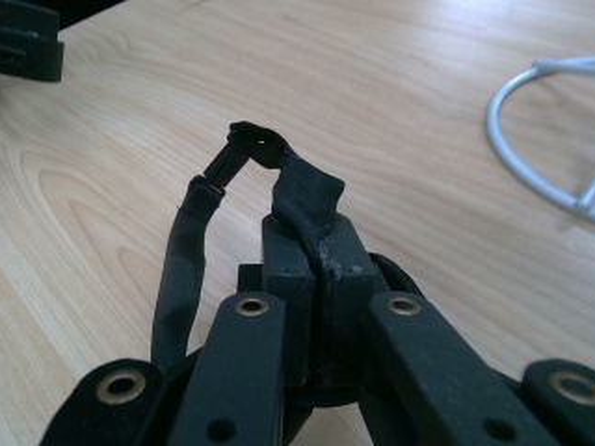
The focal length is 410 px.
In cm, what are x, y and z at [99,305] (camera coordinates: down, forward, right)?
(3.6, 16.9, -8.6)

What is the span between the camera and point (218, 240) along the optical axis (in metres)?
0.188

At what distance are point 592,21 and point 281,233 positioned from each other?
312 millimetres

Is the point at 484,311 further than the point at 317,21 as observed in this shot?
No

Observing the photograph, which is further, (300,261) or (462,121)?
(462,121)

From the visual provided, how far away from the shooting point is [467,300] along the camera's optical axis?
0.161m

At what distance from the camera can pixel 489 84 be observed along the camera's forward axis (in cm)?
24.9

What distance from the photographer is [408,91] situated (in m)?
0.250

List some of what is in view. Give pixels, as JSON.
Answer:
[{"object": "strap", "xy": [183, 270]}]

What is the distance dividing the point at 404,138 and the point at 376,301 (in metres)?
0.166

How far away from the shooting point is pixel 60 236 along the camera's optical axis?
0.638 feet

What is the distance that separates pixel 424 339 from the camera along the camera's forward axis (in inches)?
2.54

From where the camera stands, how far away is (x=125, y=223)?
0.648 ft

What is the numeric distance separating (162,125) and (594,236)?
230mm

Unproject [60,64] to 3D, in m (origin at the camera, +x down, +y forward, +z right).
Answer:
(-0.089, 0.216, -0.133)

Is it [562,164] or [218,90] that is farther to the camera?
[218,90]

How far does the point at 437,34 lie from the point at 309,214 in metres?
0.255

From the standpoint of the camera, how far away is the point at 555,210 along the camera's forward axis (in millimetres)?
186
